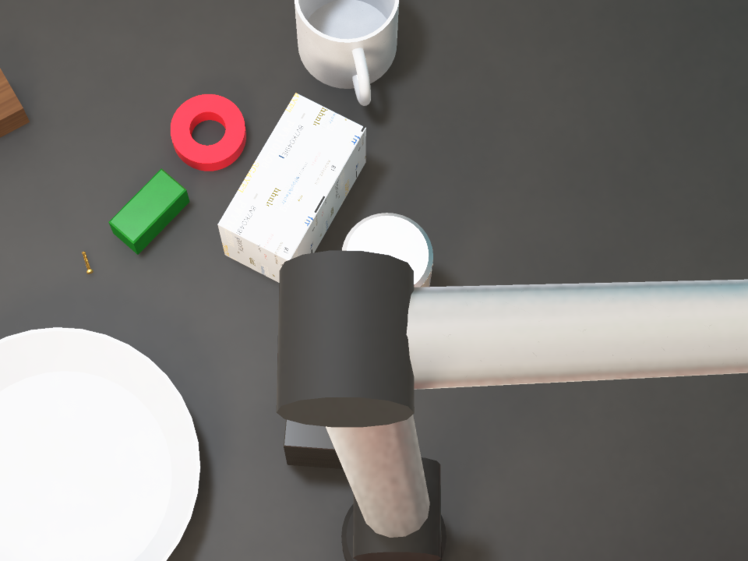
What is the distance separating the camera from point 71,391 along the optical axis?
1.461 m

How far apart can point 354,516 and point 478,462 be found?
0.202 metres

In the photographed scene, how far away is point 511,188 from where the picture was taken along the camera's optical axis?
4.997 feet

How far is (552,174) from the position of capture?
1.527 meters

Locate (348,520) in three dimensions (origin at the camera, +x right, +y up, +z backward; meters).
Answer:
(-0.021, -0.194, -1.400)

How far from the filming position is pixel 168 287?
4.899 feet

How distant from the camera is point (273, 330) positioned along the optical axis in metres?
1.483

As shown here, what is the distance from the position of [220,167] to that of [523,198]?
26.8cm

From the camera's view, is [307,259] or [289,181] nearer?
[307,259]

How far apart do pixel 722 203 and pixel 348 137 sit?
1.116ft

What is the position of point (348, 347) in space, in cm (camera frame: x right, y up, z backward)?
(-1.2, -3.1, -79.1)

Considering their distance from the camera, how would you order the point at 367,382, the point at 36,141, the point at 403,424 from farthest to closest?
1. the point at 36,141
2. the point at 403,424
3. the point at 367,382

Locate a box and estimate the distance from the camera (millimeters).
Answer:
(293, 188), 1434 millimeters

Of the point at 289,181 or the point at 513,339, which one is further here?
the point at 289,181

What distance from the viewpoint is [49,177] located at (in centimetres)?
152.2

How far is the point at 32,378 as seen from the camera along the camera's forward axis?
4.804 feet

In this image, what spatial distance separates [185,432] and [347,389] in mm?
655

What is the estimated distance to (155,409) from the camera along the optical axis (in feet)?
4.755
